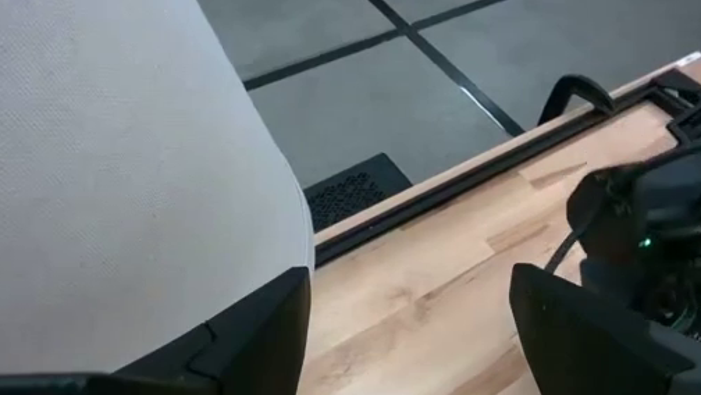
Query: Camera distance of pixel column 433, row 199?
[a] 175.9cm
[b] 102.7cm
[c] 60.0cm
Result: c
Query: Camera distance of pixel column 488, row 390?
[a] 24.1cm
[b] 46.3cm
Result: b
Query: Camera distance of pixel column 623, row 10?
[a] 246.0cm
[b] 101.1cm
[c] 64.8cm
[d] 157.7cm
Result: a
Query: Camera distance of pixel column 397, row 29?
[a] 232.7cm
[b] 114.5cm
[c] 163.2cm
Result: a
